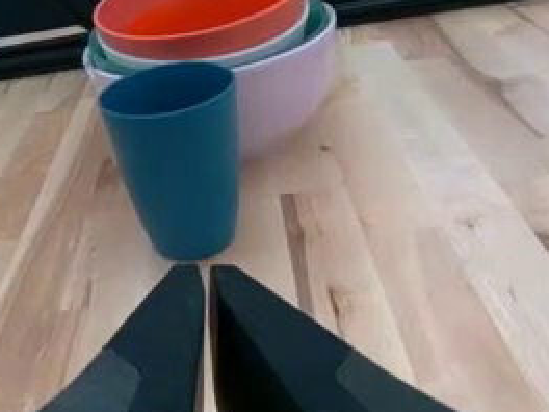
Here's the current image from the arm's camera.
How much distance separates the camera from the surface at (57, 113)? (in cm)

The depth is 63.1 cm.

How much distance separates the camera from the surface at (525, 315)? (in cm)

The depth is 34.8 cm.

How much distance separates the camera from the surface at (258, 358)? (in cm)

The depth is 7.7 cm.

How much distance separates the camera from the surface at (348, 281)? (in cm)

The depth is 37.8 cm.

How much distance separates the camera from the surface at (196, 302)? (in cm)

The depth is 8.8 cm.

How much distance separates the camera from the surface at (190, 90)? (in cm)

The depth is 39.3 cm.

